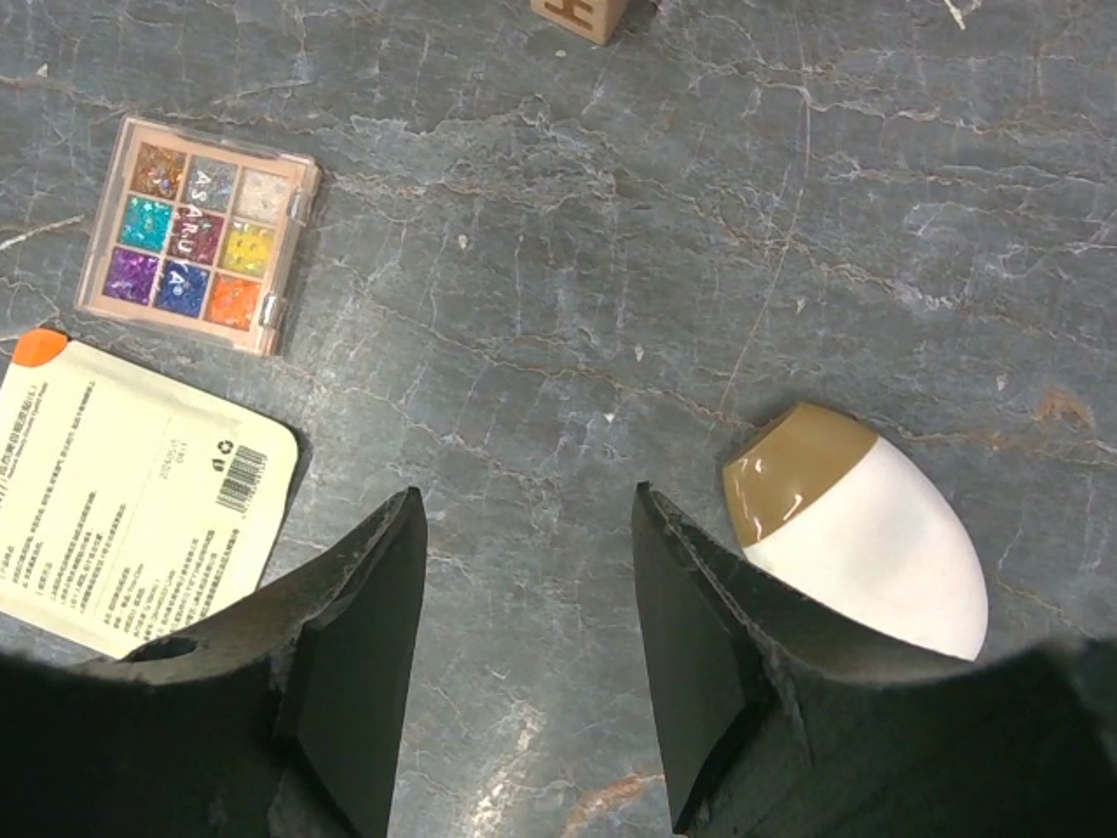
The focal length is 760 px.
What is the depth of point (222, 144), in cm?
26.1
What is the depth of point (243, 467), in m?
0.266
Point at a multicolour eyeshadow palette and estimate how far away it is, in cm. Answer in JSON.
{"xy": [208, 199], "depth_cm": 26.4}
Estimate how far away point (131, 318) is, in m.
0.261
